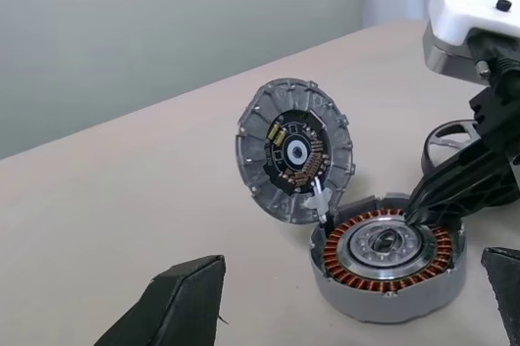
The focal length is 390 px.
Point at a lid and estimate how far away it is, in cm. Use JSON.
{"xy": [293, 142], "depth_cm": 21.6}
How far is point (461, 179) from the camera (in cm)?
18.7
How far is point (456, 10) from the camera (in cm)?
14.7
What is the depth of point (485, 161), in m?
0.180
